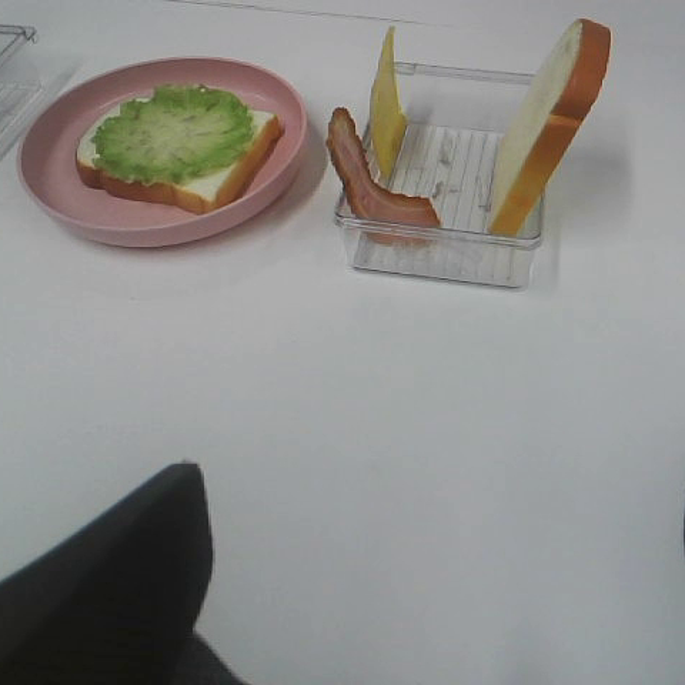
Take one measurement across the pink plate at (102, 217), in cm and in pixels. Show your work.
True size ≈ 19.8 cm
Edges: (19, 173), (306, 132)
Size in the image = √((306 − 19)² + (173 − 132)²) = 290 px
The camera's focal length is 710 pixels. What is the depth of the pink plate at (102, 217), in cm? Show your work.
Depth = focal length × true size ÷ size in the image = 710 × 19.8 ÷ 290 = 48.5 cm
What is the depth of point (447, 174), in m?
0.549
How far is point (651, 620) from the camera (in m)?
0.338
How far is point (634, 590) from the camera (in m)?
0.346
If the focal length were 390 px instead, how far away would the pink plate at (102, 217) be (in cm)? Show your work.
Depth = focal length × true size ÷ size in the image = 390 × 19.8 ÷ 290 = 26.6 cm
